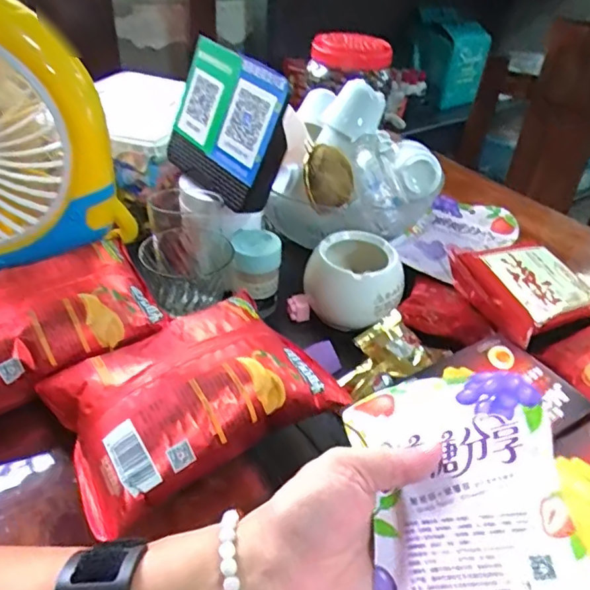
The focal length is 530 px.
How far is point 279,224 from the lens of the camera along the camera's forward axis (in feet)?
1.87

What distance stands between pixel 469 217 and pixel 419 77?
1197mm

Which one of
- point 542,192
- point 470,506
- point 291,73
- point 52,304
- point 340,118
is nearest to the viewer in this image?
point 470,506

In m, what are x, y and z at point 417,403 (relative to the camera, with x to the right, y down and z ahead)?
(0.074, 0.066, 0.322)

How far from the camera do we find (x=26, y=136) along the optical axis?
417mm

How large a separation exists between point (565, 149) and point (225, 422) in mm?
1196

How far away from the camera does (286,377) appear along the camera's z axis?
1.186 ft

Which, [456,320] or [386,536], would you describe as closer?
[386,536]

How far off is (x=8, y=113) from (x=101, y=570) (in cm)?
34.8

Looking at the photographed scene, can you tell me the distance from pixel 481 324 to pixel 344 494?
12.23 inches

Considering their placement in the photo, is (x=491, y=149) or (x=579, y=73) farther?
(x=491, y=149)

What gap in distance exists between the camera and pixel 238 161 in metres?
0.48

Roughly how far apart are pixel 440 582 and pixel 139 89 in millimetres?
664

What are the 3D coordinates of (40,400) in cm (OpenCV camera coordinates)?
(-18.9, 7.8, 39.0)

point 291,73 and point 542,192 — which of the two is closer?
point 542,192

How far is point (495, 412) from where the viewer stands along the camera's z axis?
30.9 centimetres

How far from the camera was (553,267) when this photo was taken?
553mm

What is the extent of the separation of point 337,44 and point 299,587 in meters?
0.70

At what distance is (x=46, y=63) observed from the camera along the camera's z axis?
0.41 m

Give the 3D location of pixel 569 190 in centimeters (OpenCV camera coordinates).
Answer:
(67.4, -25.7, 129.4)

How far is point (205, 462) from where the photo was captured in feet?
1.12

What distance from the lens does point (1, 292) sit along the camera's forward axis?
40.1 cm

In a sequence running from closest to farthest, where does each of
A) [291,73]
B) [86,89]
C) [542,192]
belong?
[86,89] < [542,192] < [291,73]
